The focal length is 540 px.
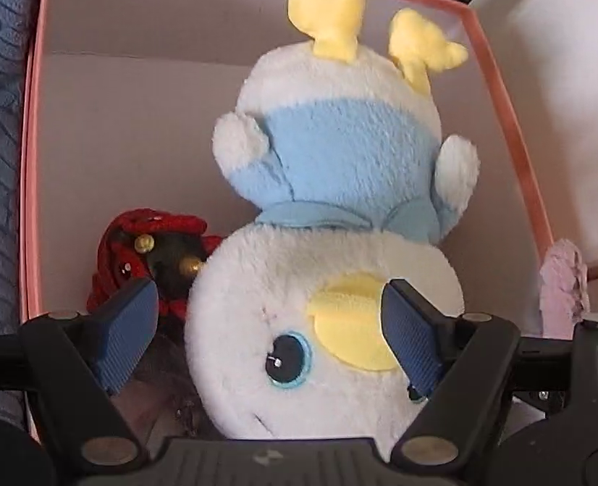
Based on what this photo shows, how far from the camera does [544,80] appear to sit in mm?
487

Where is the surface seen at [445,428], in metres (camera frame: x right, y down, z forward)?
(0.020, 0.026, 0.071)

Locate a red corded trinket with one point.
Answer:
(154, 250)

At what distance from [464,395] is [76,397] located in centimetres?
5.9

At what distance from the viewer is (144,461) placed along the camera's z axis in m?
0.064

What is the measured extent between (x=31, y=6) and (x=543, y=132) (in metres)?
0.458

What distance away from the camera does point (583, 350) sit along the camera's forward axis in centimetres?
9.0

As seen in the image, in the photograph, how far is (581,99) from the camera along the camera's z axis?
448mm

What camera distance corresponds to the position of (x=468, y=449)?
0.066m

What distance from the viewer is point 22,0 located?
255 mm

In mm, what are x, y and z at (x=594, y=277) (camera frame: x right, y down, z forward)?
(263, 37, 433)

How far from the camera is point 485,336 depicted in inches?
3.91

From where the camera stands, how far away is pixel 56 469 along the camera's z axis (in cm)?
6.3

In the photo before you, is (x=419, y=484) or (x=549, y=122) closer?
(x=419, y=484)

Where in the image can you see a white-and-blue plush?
[328, 215]

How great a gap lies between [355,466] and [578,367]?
0.049 m
